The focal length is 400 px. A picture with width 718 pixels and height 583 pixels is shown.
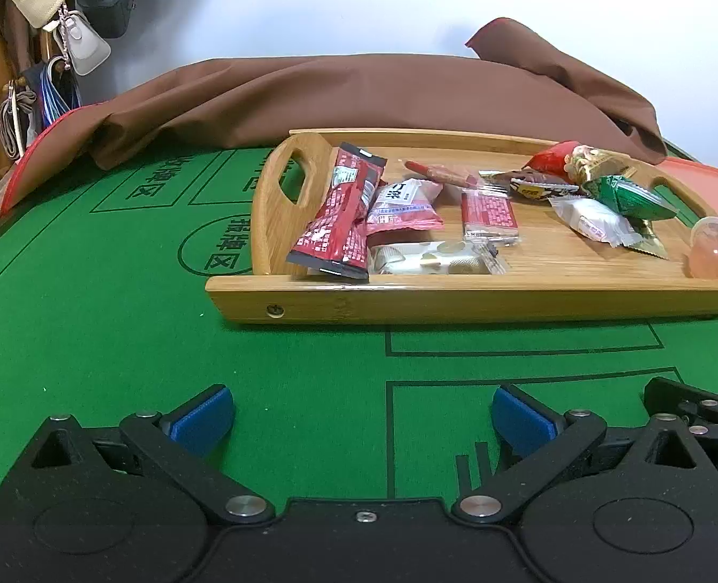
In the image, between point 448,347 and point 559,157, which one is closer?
point 448,347

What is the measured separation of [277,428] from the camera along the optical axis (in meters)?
0.149

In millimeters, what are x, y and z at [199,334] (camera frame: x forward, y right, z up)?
(189, -80, -22)

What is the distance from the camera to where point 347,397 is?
0.529 ft

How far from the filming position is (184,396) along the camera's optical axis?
159mm

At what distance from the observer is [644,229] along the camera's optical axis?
0.778ft

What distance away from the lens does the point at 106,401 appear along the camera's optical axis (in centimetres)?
15.4

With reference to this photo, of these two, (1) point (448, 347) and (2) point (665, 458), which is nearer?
(2) point (665, 458)

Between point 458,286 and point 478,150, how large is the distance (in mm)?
253

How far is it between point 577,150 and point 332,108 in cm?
24.5

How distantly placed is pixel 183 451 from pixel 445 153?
1.146 feet

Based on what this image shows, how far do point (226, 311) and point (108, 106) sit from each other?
1.127ft

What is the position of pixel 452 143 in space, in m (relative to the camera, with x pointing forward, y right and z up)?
(0.369, 0.092, 0.146)

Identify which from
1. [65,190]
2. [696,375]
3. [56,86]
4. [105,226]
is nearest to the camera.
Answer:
[696,375]

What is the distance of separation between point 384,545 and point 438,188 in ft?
0.765

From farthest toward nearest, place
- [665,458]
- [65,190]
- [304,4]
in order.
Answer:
[304,4], [65,190], [665,458]

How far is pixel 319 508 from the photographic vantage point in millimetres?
60

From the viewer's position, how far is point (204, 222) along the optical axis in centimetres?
28.1

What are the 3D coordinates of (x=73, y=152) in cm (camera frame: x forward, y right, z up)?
(33.4, -31.2, 15.1)

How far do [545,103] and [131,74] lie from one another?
99.4cm

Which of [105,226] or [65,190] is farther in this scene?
[65,190]

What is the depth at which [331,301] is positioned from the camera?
6.98 inches

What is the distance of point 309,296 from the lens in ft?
0.577
